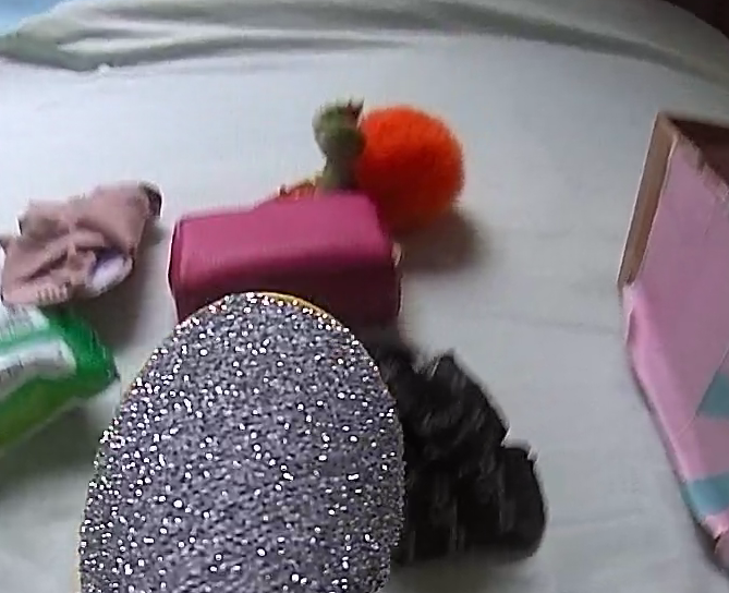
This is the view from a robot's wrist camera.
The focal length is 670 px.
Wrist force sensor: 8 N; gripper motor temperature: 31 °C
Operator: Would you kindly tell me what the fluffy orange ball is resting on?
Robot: It is resting on a pale sheet.
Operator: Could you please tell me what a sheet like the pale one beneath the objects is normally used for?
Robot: Covering a bed
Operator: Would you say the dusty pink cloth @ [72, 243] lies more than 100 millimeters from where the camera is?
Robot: Yes.
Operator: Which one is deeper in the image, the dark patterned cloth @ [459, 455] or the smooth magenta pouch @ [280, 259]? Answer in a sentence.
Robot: Given the smooth magenta pouch @ [280, 259] and the dark patterned cloth @ [459, 455], the farther one from the lens is the smooth magenta pouch.
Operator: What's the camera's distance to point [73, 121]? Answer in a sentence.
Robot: From the look of it, point [73, 121] is 464 millimeters from the camera.
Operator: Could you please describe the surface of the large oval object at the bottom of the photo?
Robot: Silvery and glittery
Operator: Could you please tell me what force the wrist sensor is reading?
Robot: 8 N
